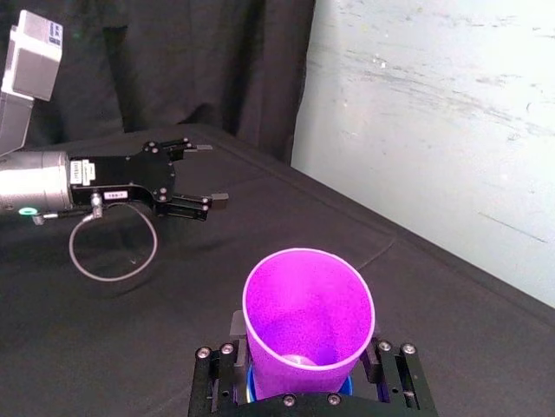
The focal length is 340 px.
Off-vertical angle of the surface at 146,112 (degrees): 3°
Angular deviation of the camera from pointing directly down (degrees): 58°
